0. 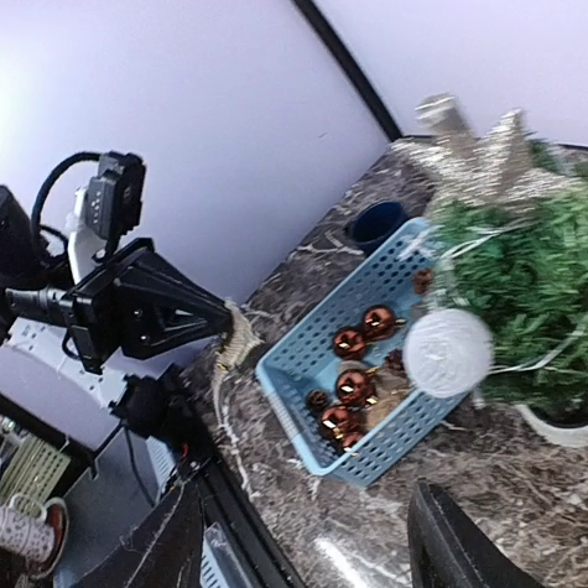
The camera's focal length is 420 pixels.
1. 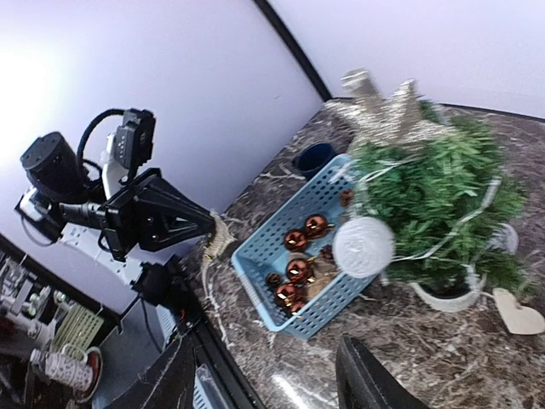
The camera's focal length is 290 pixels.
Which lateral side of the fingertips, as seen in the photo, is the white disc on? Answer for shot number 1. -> Right
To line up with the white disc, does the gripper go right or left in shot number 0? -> Right
